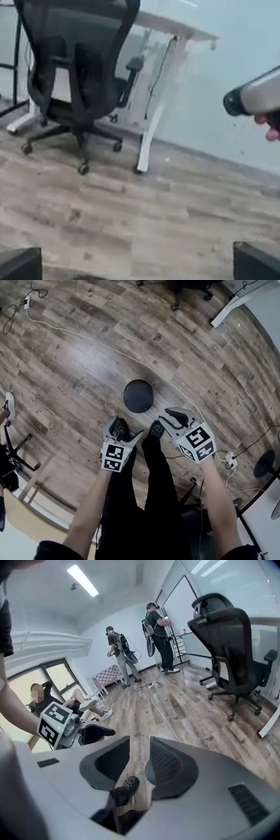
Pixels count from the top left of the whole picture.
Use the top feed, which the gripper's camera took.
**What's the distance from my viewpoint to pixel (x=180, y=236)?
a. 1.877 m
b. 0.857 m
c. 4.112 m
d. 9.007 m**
b

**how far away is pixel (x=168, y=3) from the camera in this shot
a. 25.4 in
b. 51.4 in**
b

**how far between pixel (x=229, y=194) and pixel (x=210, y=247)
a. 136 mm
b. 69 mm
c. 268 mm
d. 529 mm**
d

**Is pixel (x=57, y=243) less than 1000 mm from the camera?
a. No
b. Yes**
b

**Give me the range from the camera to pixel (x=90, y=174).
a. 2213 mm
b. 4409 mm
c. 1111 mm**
c

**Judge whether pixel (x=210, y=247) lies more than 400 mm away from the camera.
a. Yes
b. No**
a

